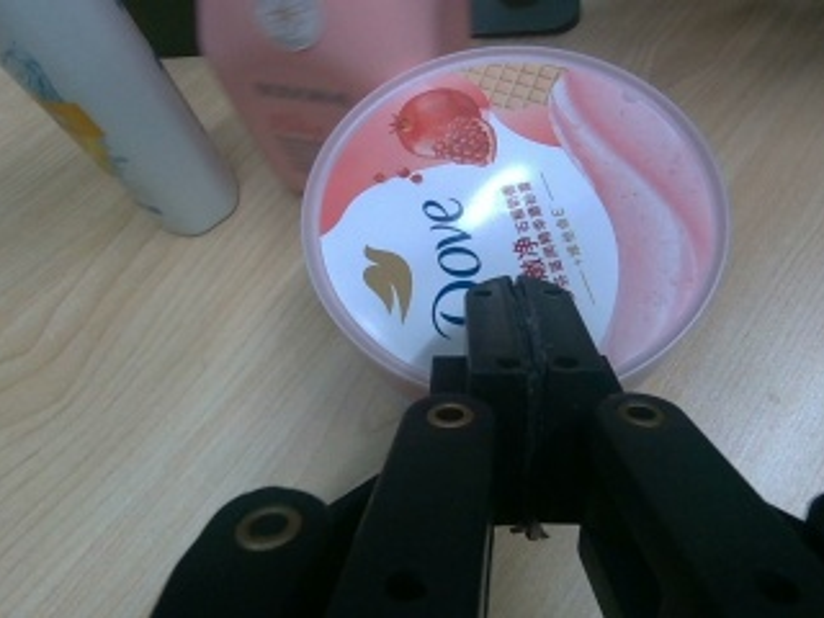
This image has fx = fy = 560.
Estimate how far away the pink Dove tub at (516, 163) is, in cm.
12.1
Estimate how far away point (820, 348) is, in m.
0.181
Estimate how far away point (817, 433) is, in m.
0.170
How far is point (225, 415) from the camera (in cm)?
18.4
